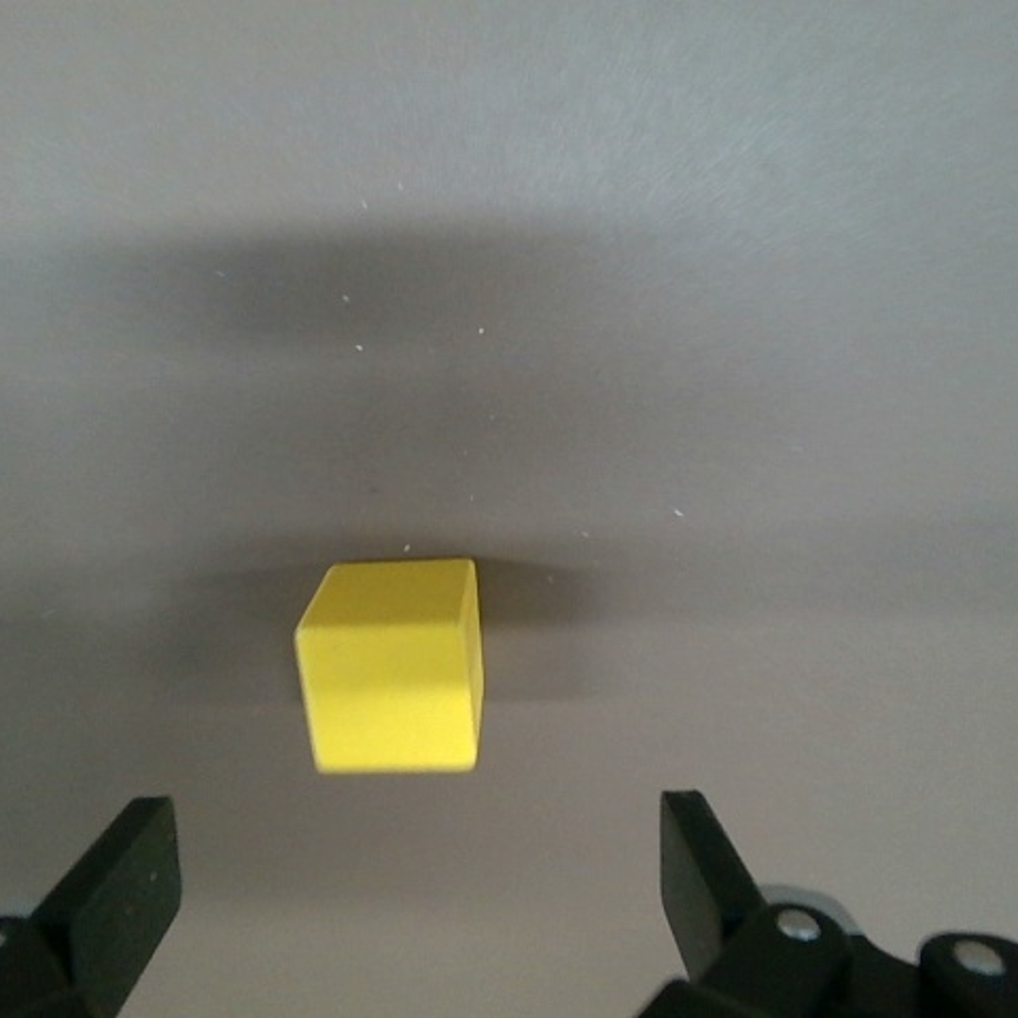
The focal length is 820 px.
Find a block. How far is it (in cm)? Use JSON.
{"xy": [393, 667], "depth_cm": 24.4}
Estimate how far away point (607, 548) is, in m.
0.279
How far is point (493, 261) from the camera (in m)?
0.251
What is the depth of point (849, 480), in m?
0.266
